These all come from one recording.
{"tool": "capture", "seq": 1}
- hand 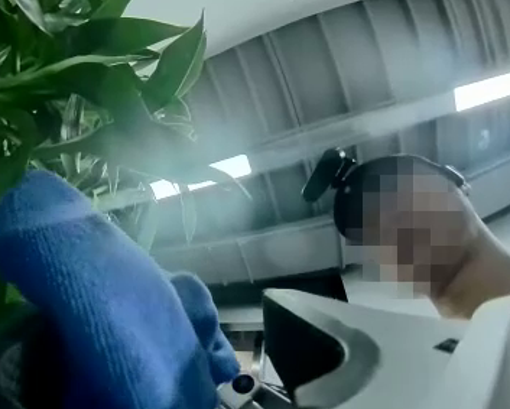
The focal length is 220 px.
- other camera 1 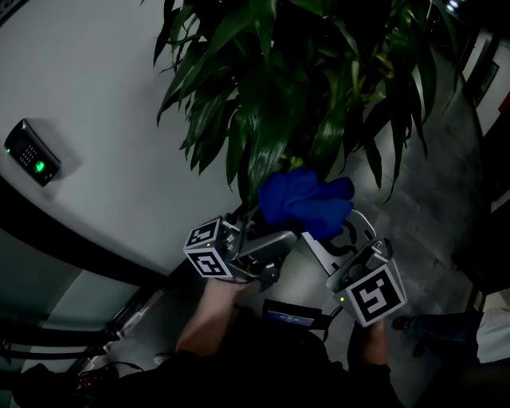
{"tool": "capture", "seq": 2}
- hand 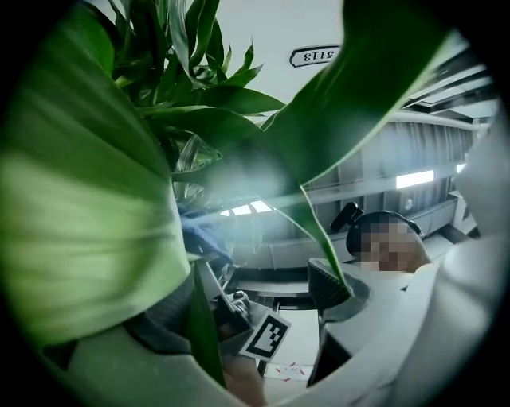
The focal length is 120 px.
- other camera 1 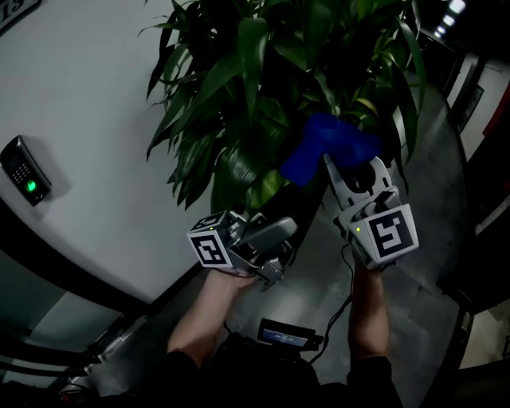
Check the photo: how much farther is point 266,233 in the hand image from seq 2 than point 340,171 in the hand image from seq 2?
69.8 cm

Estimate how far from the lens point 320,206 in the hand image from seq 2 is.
198.2 cm

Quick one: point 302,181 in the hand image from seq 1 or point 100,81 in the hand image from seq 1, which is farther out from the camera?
Point 302,181 in the hand image from seq 1

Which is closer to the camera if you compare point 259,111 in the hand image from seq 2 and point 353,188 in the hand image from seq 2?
Point 259,111 in the hand image from seq 2

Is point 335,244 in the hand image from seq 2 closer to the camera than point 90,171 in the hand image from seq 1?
No

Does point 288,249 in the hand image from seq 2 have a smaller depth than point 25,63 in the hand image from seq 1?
No

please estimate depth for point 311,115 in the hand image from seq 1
201.1 cm

